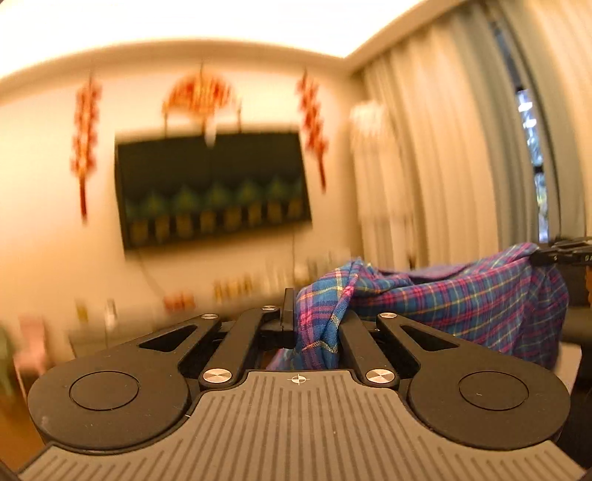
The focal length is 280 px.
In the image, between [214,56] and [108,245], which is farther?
[214,56]

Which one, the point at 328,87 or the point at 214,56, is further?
the point at 328,87

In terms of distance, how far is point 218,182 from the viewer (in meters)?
1.998

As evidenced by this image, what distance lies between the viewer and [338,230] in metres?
2.621

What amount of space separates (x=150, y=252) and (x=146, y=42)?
1774mm

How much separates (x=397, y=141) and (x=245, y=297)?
6.626 feet

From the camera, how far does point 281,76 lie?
2.452 m

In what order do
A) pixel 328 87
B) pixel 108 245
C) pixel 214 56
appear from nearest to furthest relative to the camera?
pixel 108 245
pixel 214 56
pixel 328 87

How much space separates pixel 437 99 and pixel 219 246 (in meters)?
2.270

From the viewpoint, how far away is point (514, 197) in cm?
176.2

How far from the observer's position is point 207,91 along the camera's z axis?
82.62 inches

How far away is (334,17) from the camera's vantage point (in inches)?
78.37

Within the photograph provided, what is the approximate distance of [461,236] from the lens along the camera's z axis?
2061 millimetres

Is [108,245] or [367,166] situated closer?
[108,245]

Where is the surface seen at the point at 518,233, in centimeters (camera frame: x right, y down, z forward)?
(174.9, -4.8, 174.5)

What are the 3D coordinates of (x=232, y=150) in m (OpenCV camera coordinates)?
(-0.528, -0.688, 2.059)

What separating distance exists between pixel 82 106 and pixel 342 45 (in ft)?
8.359

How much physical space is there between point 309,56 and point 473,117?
169.2cm

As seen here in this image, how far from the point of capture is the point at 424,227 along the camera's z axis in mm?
2383

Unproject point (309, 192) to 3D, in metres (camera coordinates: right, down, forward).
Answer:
(0.078, -0.422, 2.507)

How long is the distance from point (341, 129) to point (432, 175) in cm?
105.7

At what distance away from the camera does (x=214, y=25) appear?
1803mm

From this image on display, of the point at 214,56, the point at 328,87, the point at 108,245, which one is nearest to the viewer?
the point at 108,245
